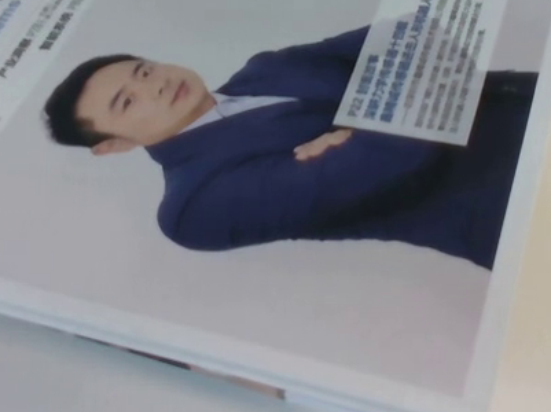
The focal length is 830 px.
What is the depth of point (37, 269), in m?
0.291
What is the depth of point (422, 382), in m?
0.246
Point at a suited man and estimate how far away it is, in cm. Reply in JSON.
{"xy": [259, 164], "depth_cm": 30.6}
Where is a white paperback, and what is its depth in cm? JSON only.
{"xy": [228, 136], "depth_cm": 31.7}
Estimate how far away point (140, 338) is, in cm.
26.9
